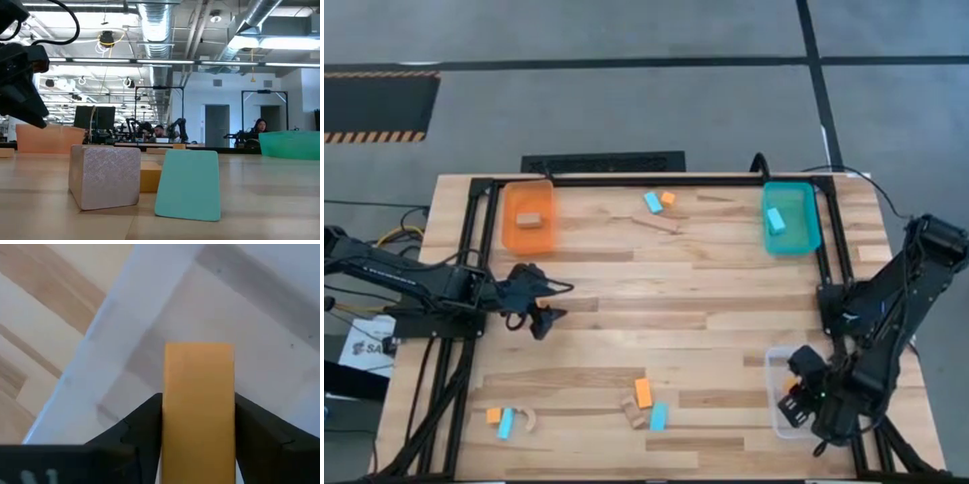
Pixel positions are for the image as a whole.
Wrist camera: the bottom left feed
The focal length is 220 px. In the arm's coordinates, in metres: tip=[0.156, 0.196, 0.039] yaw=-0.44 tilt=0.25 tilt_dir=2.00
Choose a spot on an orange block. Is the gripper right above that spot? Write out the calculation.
Orange block: pixel (199, 404)
Where the gripper would land: (195, 402)
Error right in the picture ≈ 0.004 m
Error up in the picture ≈ 0.008 m
Picture right, in the arm's axes = (cos(yaw), sin(yaw)) = (cos(-0.44), sin(-0.44)) = (0.905, -0.426)
Picture up, in the arm's axes = (-sin(yaw), cos(yaw)) = (0.426, 0.905)
Move = error right · picture right + error up · picture up = 0.004 · (0.905, -0.426) + 0.008 · (0.426, 0.905) = (0.007, 0.006) m
Target = tip + move = (0.156, 0.196) + (0.007, 0.006) = (0.163, 0.202) m
Distance to move = √(0.007² + 0.006²) = 0.009 m
Lined up (within 0.02 m)? 0.009 < 0.02, so yes
